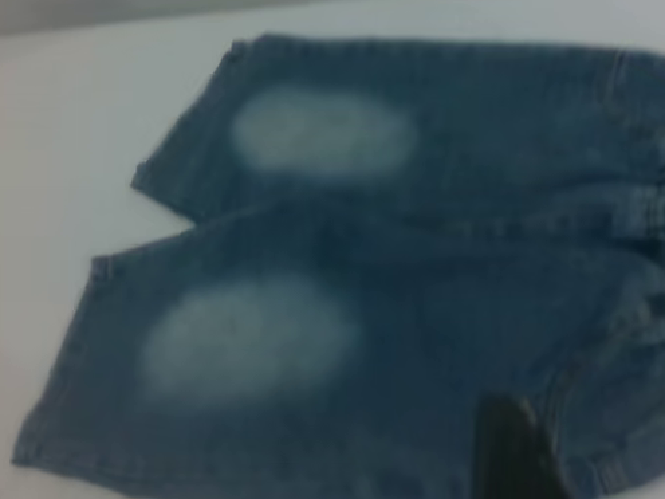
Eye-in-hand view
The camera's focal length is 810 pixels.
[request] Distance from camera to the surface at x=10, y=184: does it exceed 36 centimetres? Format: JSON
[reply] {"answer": true}
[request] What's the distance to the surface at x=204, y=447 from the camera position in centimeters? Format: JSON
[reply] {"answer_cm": 53.4}
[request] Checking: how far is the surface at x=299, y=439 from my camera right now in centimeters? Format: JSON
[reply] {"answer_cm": 51.2}
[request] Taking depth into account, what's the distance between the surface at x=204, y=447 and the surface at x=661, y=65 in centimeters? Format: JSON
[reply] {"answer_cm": 41.4}
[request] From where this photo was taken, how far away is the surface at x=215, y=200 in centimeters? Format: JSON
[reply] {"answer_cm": 66.9}
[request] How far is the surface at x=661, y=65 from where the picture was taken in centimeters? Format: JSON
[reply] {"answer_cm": 58.2}
